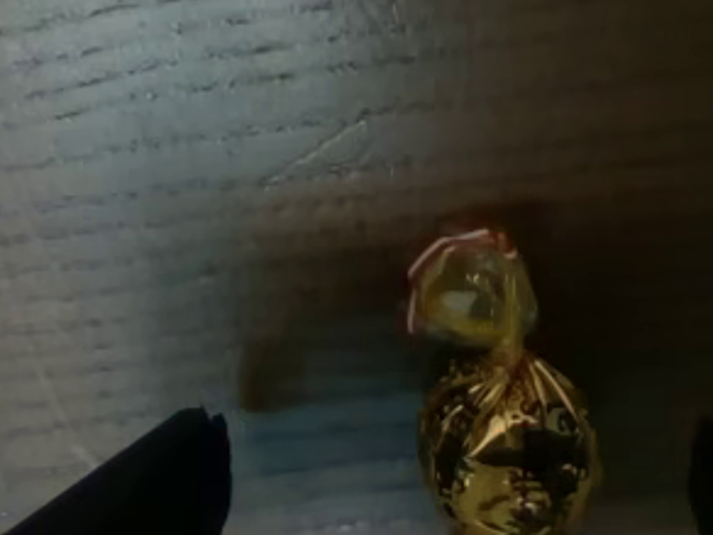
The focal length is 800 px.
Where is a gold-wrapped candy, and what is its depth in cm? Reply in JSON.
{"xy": [504, 428], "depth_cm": 9.3}
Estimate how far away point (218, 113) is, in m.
0.098
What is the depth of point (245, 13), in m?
0.095
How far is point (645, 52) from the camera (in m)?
0.098
